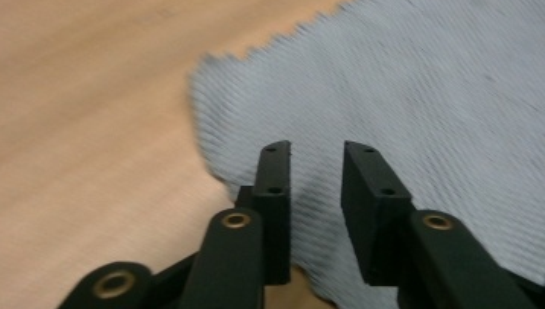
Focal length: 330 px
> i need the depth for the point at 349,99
Approx. 16.0 cm.
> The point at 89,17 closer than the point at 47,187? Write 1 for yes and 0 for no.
0
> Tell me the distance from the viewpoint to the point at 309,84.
Approx. 16.3 cm.
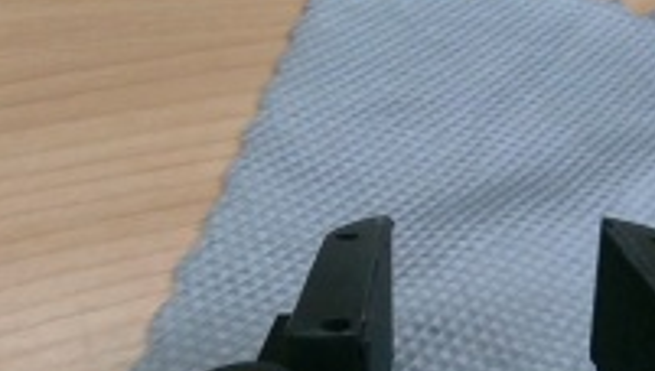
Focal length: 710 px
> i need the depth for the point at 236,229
Approx. 16.4 cm.
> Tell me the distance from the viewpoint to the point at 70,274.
Approx. 15.5 cm.
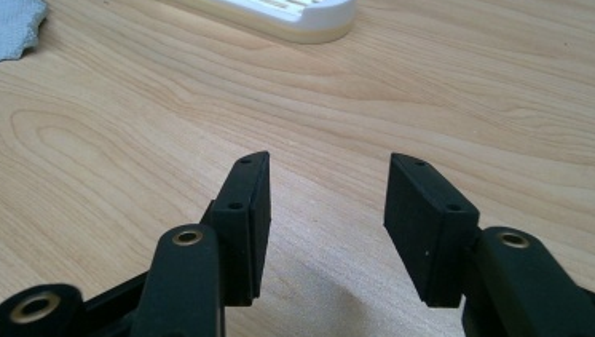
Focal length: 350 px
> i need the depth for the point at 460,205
Approx. 7.5 cm.
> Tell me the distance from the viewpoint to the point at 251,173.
Approx. 9.0 cm.
